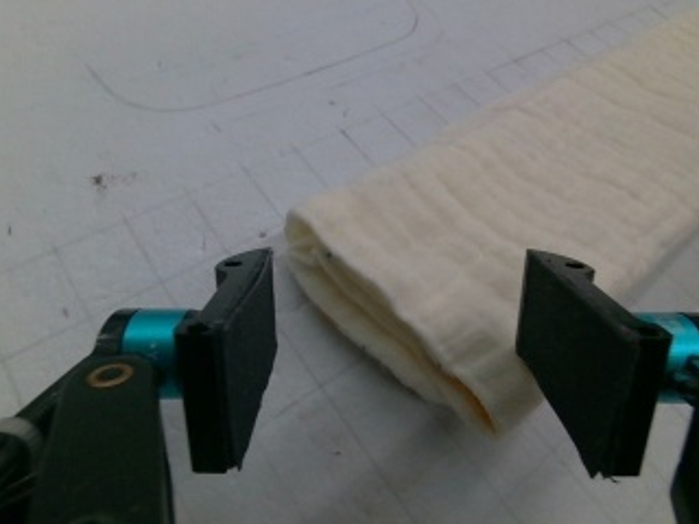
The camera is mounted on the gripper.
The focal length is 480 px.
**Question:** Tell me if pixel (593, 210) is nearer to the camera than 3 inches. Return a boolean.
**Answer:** False

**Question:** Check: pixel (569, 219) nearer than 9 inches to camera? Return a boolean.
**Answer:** True

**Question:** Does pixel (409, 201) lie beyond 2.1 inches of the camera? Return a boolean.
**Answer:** True

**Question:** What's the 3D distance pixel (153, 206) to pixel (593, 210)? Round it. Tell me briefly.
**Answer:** Around 5 inches.

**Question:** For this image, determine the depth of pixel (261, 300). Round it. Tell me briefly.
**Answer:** That's 3 inches.

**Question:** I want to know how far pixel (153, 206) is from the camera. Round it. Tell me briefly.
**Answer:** 6 inches.

